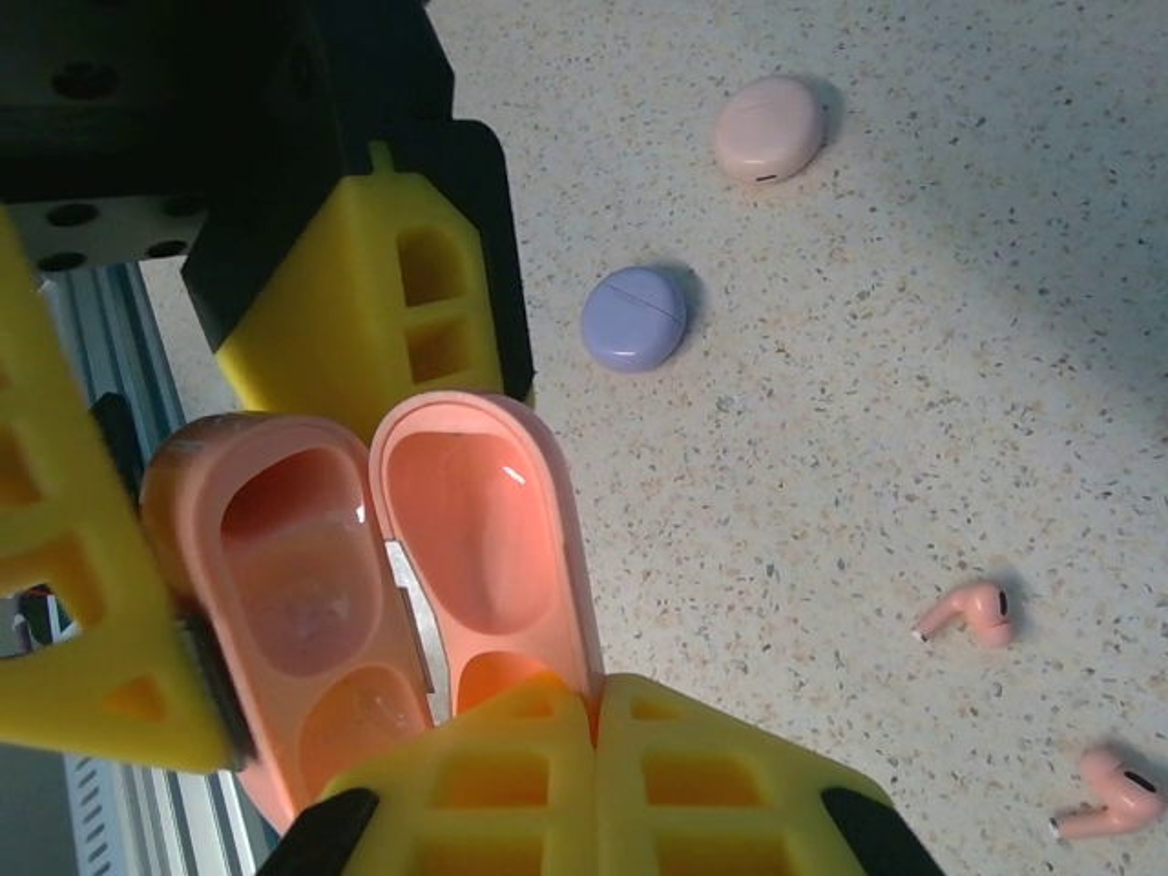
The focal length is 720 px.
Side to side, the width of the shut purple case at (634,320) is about 5 centimetres.
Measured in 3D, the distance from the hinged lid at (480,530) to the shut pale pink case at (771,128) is 28 centimetres.
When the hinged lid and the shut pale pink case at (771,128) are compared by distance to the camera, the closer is the hinged lid.
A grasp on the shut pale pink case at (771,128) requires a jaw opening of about 5 centimetres.
